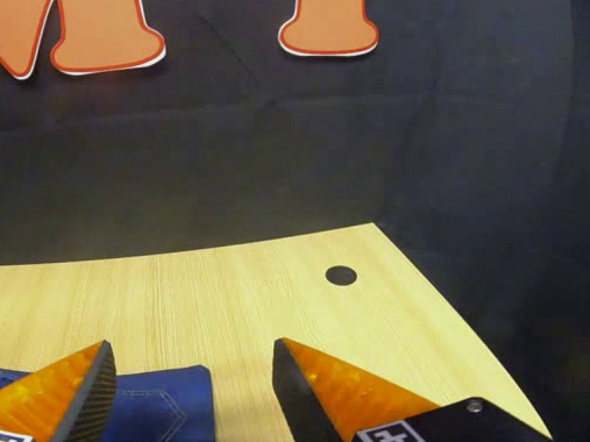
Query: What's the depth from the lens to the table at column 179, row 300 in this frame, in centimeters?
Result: roughly 53.8 centimeters
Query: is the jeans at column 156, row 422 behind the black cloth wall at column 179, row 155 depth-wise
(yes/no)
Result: no
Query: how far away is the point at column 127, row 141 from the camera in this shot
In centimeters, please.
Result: roughly 48.0 centimeters
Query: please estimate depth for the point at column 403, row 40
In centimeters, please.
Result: roughly 53.2 centimeters
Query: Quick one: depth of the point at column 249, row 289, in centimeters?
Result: roughly 58.2 centimeters
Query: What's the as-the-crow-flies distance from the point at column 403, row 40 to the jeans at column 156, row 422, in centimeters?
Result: roughly 69.2 centimeters
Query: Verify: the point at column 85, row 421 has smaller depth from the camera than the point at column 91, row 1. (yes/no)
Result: yes
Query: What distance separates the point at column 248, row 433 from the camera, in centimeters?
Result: roughly 35.3 centimeters
